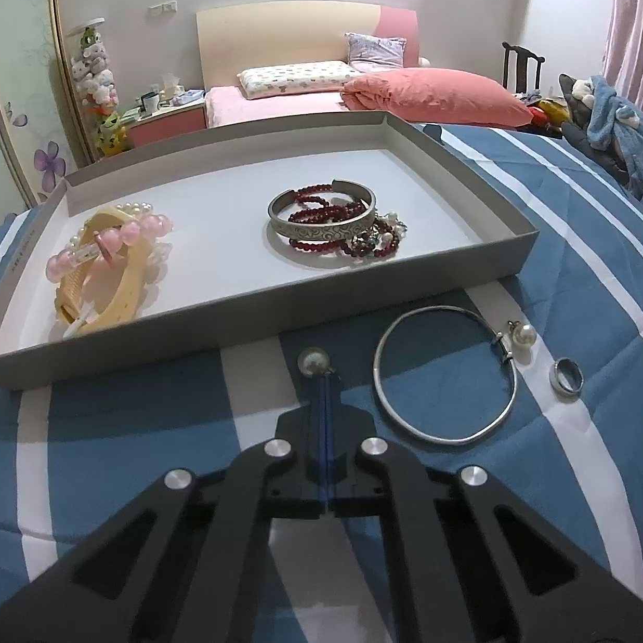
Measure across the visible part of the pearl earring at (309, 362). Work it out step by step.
True size: about 1.3 cm
Edge pixels: (298, 365), (329, 359)
Size in pixels = sqrt((329 - 298)^2 + (365 - 359)^2) = 32 px
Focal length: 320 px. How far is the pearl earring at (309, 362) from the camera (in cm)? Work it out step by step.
Distance = focal length * true size / size in pixels = 320 * 1.3 / 32 = 13.0 cm
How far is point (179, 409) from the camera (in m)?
0.121
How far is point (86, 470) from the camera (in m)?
0.098
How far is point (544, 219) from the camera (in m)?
0.219
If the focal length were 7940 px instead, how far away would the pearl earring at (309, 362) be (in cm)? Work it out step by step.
Distance = focal length * true size / size in pixels = 7940 * 1.3 / 32 = 322.6 cm
